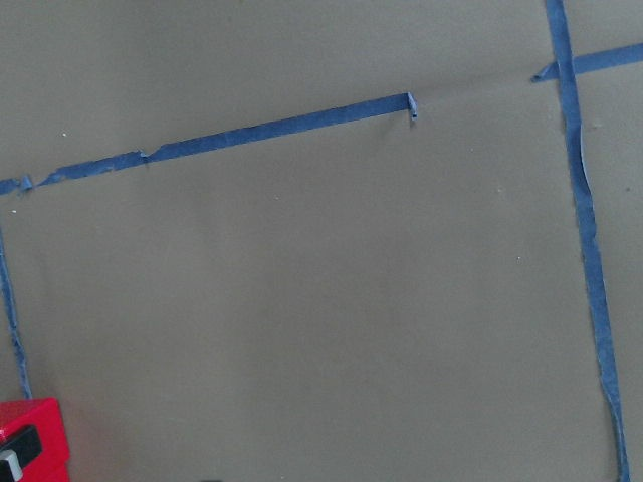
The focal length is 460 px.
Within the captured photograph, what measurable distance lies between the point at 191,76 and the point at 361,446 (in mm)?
270

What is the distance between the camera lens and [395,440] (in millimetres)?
303

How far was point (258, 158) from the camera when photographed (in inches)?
12.01

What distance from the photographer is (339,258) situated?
301mm

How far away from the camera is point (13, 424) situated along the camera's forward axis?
30.0cm

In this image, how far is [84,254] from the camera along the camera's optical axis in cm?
32.9

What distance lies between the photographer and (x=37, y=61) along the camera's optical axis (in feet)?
1.066

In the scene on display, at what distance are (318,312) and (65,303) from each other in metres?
0.184

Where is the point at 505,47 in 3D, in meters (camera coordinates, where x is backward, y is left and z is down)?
(-0.277, -0.109, -0.115)

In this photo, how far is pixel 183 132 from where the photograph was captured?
0.312 m

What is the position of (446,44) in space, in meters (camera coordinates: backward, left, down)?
(-0.282, -0.075, -0.119)

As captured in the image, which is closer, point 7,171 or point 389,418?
point 389,418

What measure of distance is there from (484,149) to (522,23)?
0.250 ft

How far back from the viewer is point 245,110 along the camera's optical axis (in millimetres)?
304

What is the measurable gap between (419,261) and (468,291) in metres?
0.035

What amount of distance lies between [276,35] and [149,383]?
0.827 ft

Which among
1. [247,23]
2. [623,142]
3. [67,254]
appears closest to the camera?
[623,142]

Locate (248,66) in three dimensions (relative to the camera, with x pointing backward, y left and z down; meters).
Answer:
(-0.302, 0.048, -0.113)

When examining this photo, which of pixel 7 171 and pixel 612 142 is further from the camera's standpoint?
pixel 7 171

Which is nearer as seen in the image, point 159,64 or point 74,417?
point 159,64

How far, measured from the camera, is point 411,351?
0.298m

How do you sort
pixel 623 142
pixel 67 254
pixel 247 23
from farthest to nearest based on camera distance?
pixel 67 254 > pixel 247 23 > pixel 623 142

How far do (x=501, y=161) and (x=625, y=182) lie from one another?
0.071 m
